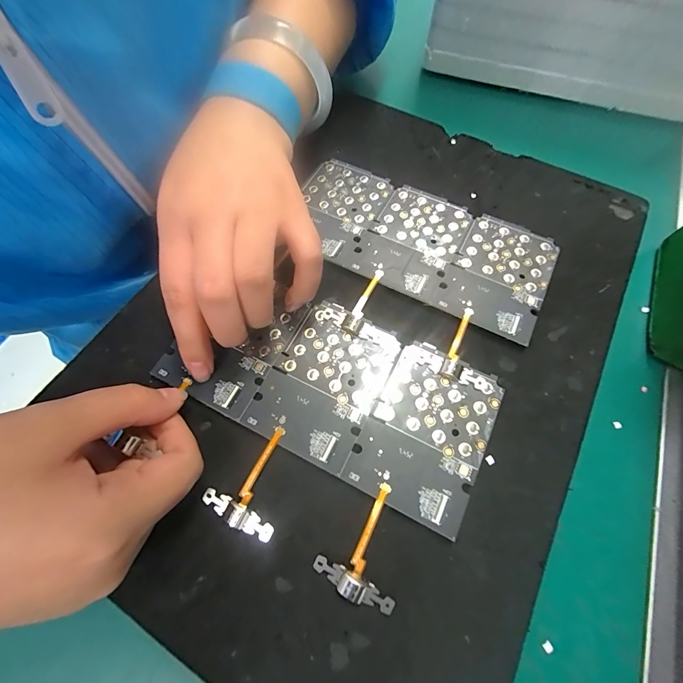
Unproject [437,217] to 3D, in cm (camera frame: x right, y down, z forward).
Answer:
(6.3, -8.1, 22.2)

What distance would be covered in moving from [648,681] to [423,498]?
0.11m

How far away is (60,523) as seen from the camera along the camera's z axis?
103mm

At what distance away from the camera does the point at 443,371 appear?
17.5cm

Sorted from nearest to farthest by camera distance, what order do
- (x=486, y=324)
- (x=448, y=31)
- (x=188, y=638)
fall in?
1. (x=188, y=638)
2. (x=486, y=324)
3. (x=448, y=31)

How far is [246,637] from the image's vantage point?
0.14m

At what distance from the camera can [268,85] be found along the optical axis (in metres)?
0.19

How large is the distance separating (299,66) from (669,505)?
30.0cm

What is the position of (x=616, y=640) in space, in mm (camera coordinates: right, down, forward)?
(114, 124, 141)

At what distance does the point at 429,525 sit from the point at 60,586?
131 millimetres

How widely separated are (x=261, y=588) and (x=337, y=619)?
0.03 m

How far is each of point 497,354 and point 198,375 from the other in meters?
0.16

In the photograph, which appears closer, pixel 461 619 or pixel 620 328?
pixel 461 619

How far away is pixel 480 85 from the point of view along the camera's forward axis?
1.000 ft

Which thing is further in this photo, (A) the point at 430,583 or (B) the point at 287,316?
(B) the point at 287,316

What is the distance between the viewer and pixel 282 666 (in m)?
0.13

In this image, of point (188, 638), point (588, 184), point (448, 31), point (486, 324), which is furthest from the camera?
point (448, 31)

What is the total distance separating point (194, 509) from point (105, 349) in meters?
0.10

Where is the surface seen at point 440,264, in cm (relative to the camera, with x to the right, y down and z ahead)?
(6.0, -4.7, 20.7)

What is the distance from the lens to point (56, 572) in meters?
0.10

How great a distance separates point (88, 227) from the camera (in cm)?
18.1

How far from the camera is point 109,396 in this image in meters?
0.14

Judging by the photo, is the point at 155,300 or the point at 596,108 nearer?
the point at 155,300
